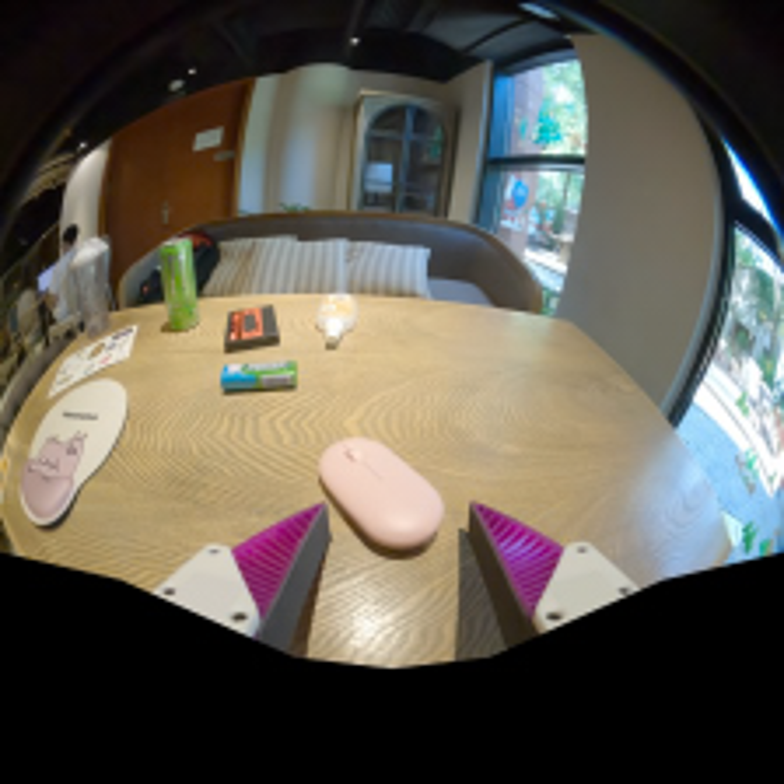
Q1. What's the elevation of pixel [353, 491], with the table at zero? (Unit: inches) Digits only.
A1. 0.6

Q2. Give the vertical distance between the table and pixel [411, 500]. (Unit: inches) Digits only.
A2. 0.7

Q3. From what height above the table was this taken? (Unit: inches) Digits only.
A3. 7.7

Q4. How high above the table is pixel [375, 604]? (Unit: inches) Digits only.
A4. 0.0

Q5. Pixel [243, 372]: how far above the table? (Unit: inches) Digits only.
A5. 0.8

